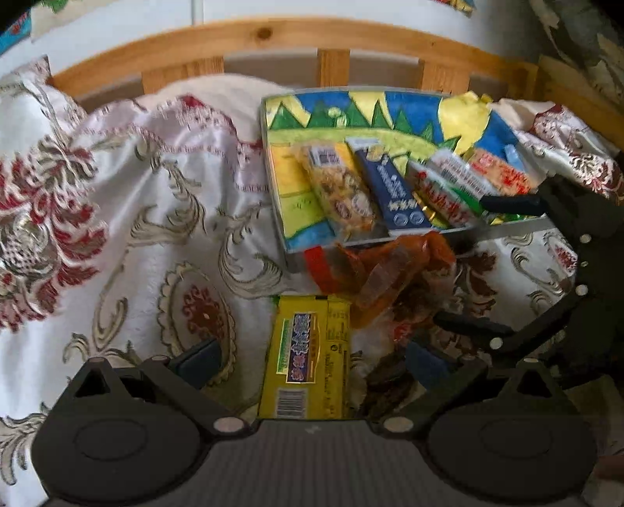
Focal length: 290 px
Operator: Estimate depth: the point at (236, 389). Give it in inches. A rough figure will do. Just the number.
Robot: 6
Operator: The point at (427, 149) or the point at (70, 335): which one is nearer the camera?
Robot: point at (70, 335)
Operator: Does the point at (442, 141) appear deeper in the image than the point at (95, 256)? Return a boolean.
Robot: True
